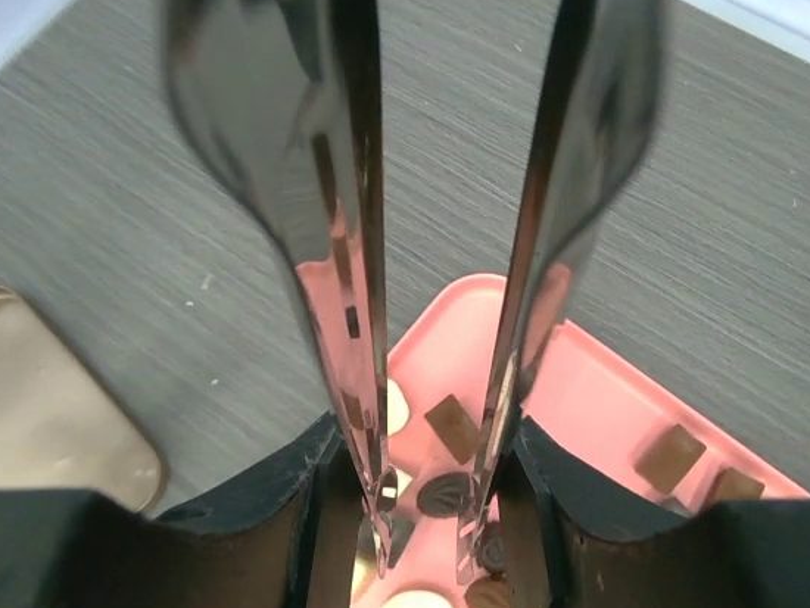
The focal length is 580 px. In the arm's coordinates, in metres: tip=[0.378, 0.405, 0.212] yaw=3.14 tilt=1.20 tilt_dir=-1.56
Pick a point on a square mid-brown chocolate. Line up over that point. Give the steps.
Square mid-brown chocolate: at (666, 462)
Where the gripper would land: (448, 481)
Gap right in the image ≈ 0.120 m
Gap up in the image ≈ 0.009 m
Image right, in the arm's axes = (cos(yaw), sin(yaw)) = (cos(3.14), sin(3.14)) = (-1.000, 0.002)
Image up, in the arm's axes = (-sin(yaw), cos(yaw)) = (-0.002, -1.000)
Move = gap right × image right + gap up × image up = 0.120 × (-1.000, 0.002) + 0.009 × (-0.002, -1.000) = (-0.120, -0.009) m
Goal = tip + move = (0.378, 0.405) + (-0.120, -0.009) = (0.258, 0.396) m
Distance to move = √((-0.120)² + (-0.009)²) = 0.120 m
Lined up already (within 0.02 m)? 0.120 ≥ 0.02, so no
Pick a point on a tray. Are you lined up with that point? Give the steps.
Tray: at (594, 404)
Where the gripper would land: (448, 481)
Gap right in the image ≈ 0.085 m
Gap up in the image ≈ 0.045 m
Image right, in the arm's axes = (cos(yaw), sin(yaw)) = (cos(3.14), sin(3.14)) = (-1.000, 0.002)
Image up, in the arm's axes = (-sin(yaw), cos(yaw)) = (-0.002, -1.000)
Move = gap right × image right + gap up × image up = 0.085 × (-1.000, 0.002) + 0.045 × (-0.002, -1.000) = (-0.085, -0.045) m
Goal = tip + move = (0.378, 0.405) + (-0.085, -0.045) = (0.293, 0.360) m
Distance to move = √((-0.085)² + (-0.045)²) = 0.096 m
Lined up (within 0.02 m)? 0.096 ≥ 0.02, so no
